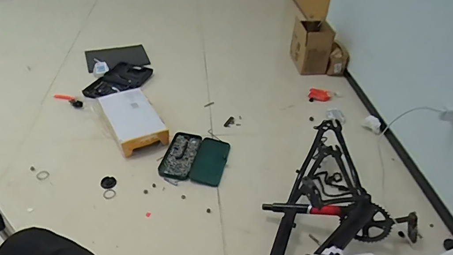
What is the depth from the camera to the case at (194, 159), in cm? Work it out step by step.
Opposite edges: (165, 152), (225, 165)
Actual span parallel to the image plane ≈ 25.2 cm
Apparent span = √((225 - 165)² + (165 - 152)²) = 61 px
Focal length ≈ 360 px
Distance = focal length × actual span / apparent span = 360 × 25.2 / 61 = 148.7 cm
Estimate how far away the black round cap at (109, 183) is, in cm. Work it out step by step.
Opposite edges: (100, 182), (116, 182)
Actual span parallel to the image plane ≈ 6.2 cm
Apparent span = 116 - 100 = 16 px
Distance = focal length × actual span / apparent span = 360 × 6.2 / 16 = 139.5 cm
